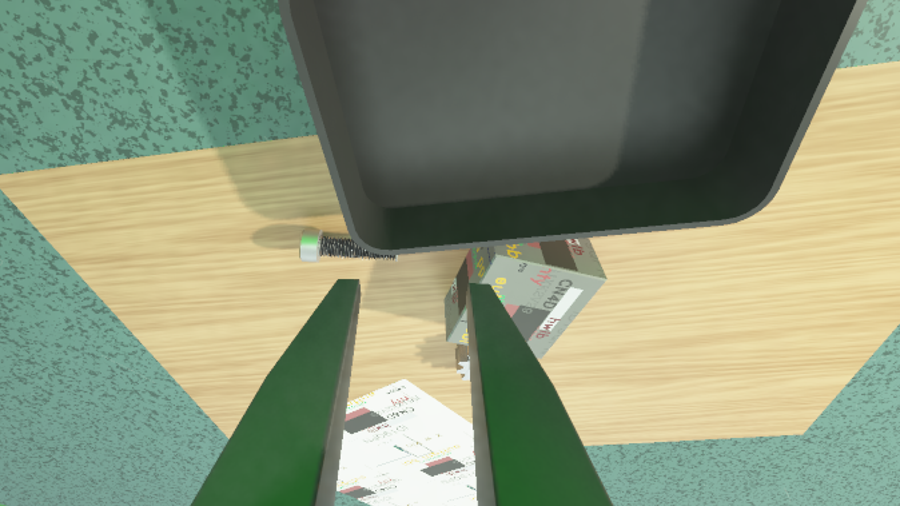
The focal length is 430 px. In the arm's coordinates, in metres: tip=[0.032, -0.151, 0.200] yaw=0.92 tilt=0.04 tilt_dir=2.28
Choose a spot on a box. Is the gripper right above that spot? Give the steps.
Box: at (529, 287)
Where the gripper would land: (418, 107)
Offset right in the image ≈ 0.061 m
Offset up in the image ≈ -0.085 m
Image right, in the arm's axes = (cos(yaw), sin(yaw)) = (cos(0.92), sin(0.92)) = (0.606, 0.796)
Image up, in the arm's axes = (-sin(yaw), cos(yaw)) = (-0.796, 0.606)
Move = offset right × image right + offset up × image up = 0.061 × (0.606, 0.796) + (-0.085) × (-0.796, 0.606) = (0.105, -0.003) m
New position = tip + move = (0.032, -0.151) + (0.105, -0.003) = (0.137, -0.154) m
Length of the move = √(0.105² + (-0.003)²) = 0.105 m
Lined up (within 0.02 m)? 0.105 ≥ 0.02, so no
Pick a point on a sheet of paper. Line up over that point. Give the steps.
Sheet of paper: at (409, 455)
Where the gripper would land: (418, 107)
Offset right in the image ≈ 0.003 m
Offset up in the image ≈ -0.377 m
Image right, in the arm's axes = (cos(yaw), sin(yaw)) = (cos(0.92), sin(0.92)) = (0.606, 0.796)
Image up, in the arm's axes = (-sin(yaw), cos(yaw)) = (-0.796, 0.606)
Move = offset right × image right + offset up × image up = 0.003 × (0.606, 0.796) + (-0.377) × (-0.796, 0.606) = (0.302, -0.226) m
New position = tip + move = (0.032, -0.151) + (0.302, -0.226) = (0.334, -0.377) m
Length of the move = √(0.302² + (-0.226)²) = 0.377 m
Already lined up (within 0.02 m)? 0.377 ≥ 0.02, so no
